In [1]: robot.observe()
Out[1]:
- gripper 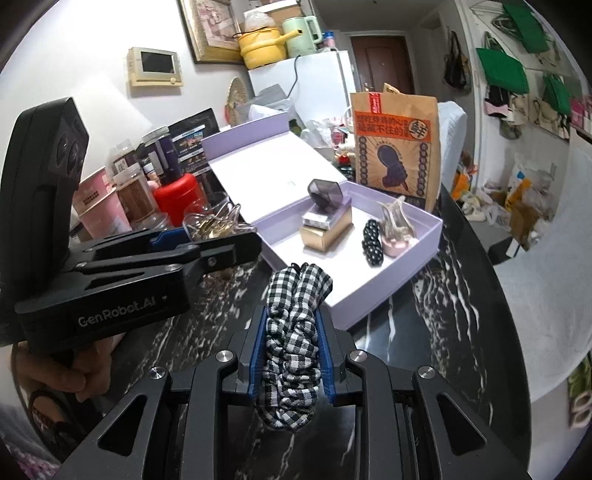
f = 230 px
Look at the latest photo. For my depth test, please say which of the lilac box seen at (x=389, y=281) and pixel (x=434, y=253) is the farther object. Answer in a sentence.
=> Given the lilac box seen at (x=389, y=281) and pixel (x=434, y=253), the farther one from the lens is pixel (x=434, y=253).
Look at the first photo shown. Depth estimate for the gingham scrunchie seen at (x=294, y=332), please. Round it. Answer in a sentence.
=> The gingham scrunchie seen at (x=294, y=332) lies at roughly 0.10 m from the camera.
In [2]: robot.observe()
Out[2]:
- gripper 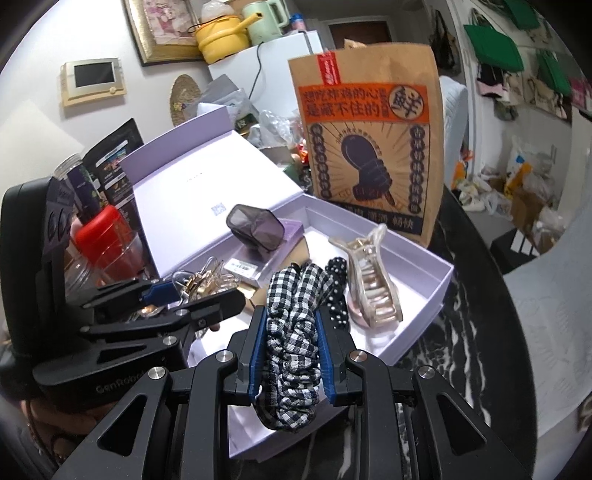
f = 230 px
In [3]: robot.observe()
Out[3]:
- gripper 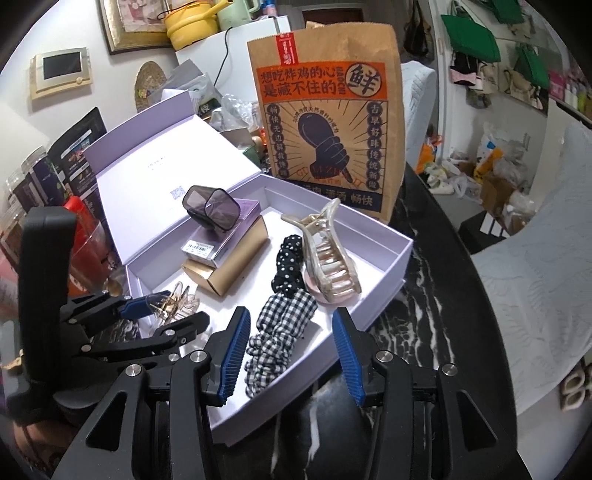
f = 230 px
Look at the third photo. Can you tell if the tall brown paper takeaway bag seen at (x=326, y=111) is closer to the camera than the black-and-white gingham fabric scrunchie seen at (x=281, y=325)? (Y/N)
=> N
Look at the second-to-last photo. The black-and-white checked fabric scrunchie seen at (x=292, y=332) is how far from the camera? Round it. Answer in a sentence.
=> Relative to the camera, the black-and-white checked fabric scrunchie seen at (x=292, y=332) sits at a depth of 0.10 m.
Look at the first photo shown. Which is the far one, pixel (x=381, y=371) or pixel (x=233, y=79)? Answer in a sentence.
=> Of pixel (x=381, y=371) and pixel (x=233, y=79), the camera is farther from pixel (x=233, y=79).
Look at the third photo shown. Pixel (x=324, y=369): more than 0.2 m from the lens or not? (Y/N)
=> N
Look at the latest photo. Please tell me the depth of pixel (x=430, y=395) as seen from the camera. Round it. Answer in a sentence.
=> Relative to the camera, pixel (x=430, y=395) sits at a depth of 0.06 m.
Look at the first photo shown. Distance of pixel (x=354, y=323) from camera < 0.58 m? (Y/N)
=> Y
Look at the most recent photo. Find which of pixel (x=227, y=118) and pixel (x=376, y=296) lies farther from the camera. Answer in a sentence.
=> Comparing how far pixel (x=227, y=118) and pixel (x=376, y=296) are from the camera, the farther is pixel (x=227, y=118).
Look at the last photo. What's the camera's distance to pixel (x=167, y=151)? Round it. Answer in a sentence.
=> Pixel (x=167, y=151) sits 0.30 m from the camera.
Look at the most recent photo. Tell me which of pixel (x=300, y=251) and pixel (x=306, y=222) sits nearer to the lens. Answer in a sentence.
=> Of pixel (x=300, y=251) and pixel (x=306, y=222), the lower depth value goes to pixel (x=306, y=222).
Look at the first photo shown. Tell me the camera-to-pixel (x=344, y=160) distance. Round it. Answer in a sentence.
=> Looking through the camera, pixel (x=344, y=160) is about 0.62 m away.
